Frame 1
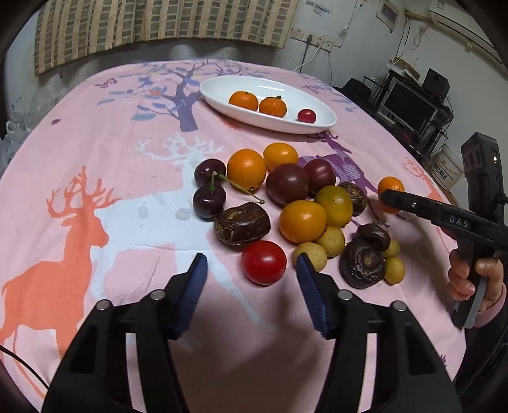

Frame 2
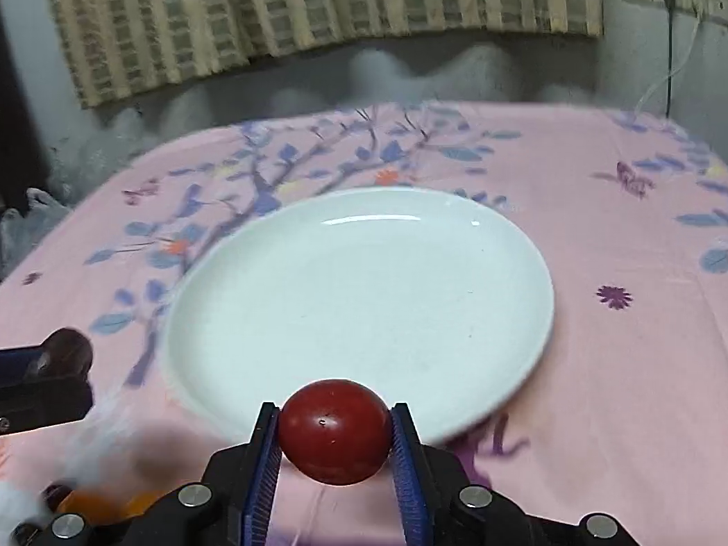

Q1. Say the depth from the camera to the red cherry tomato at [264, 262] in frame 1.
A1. 119 mm

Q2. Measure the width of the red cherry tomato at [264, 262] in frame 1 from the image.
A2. 30 mm

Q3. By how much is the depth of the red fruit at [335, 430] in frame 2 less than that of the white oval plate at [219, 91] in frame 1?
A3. 218 mm

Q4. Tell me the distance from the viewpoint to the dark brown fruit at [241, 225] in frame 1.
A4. 129 mm

